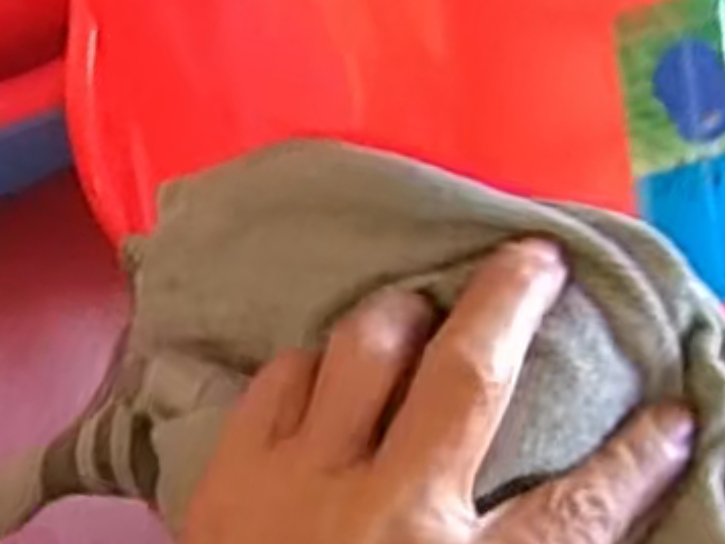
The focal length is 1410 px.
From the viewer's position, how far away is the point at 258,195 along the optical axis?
0.392 metres

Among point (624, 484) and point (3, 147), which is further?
point (3, 147)

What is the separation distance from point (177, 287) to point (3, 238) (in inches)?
21.54

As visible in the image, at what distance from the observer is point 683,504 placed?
0.363 meters

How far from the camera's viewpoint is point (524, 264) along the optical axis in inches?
14.00

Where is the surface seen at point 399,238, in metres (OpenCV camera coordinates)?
(0.010, -0.009, 0.382)

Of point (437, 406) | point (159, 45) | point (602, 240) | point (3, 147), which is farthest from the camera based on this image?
point (3, 147)

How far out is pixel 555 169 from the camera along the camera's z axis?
0.447 m

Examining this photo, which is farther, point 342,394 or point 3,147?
point 3,147

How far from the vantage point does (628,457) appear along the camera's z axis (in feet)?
1.187

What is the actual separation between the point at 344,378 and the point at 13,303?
623 millimetres

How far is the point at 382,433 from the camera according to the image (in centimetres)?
34.5

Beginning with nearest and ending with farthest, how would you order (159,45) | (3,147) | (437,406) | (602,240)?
(437,406), (602,240), (159,45), (3,147)

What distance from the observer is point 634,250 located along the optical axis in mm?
372

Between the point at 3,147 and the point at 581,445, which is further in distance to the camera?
the point at 3,147

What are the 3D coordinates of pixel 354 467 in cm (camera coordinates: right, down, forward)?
(-0.2, 4.8, 34.3)

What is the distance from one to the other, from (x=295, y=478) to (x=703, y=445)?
10.9cm

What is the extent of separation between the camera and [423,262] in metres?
0.385

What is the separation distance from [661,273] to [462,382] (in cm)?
7.2

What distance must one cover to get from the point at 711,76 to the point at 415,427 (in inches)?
5.23

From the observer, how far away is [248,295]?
40.1 centimetres

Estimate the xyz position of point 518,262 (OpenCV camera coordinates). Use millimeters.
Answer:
(39, -2, 356)

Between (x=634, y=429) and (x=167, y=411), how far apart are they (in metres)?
0.128
